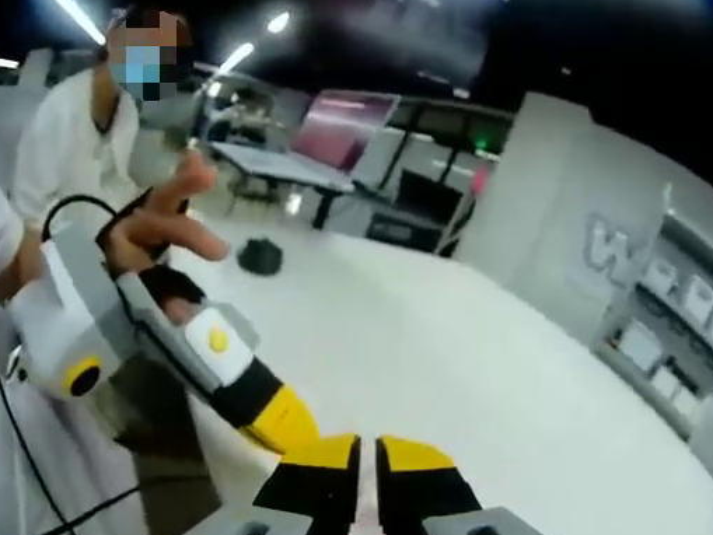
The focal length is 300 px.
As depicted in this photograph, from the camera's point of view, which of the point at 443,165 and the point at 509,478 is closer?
the point at 509,478

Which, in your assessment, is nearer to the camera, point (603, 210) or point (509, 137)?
point (603, 210)

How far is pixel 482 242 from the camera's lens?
7.002ft

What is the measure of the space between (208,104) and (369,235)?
3.248 m

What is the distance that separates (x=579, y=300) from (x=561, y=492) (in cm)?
196.6

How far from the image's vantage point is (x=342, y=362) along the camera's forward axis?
0.252 metres

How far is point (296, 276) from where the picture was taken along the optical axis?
1.251 feet

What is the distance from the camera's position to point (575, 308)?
1.612 meters

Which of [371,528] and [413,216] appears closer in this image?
[371,528]

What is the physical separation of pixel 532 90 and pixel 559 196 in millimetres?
974

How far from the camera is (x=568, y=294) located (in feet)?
5.433

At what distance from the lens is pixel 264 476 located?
124 millimetres

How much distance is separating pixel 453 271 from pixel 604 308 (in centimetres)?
152.7

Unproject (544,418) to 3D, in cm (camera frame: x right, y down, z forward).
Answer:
(23.0, 17.7, 27.0)

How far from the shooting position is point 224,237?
412mm

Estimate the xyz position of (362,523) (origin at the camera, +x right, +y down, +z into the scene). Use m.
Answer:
(0.003, 0.136, 0.114)

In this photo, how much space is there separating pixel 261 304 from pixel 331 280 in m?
0.139

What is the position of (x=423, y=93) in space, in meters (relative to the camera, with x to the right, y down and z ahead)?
(0.124, -0.331, 0.474)

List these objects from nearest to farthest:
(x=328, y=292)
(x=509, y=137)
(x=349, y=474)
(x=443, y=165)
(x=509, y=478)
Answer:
(x=349, y=474) → (x=509, y=478) → (x=328, y=292) → (x=509, y=137) → (x=443, y=165)

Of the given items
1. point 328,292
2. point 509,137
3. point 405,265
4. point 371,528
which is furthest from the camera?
point 509,137

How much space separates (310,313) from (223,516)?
26.4cm

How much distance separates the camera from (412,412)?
0.220 meters

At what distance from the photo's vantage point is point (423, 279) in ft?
1.985
